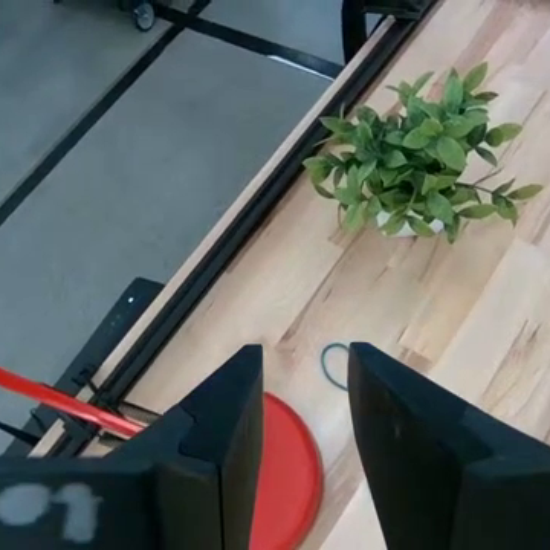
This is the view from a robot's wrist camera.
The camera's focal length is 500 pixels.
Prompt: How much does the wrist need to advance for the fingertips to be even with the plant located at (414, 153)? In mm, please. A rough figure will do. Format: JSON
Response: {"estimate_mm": 303}

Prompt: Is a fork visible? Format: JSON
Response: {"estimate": false}

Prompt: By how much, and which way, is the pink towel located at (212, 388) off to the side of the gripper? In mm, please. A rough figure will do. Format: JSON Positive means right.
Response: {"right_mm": null}

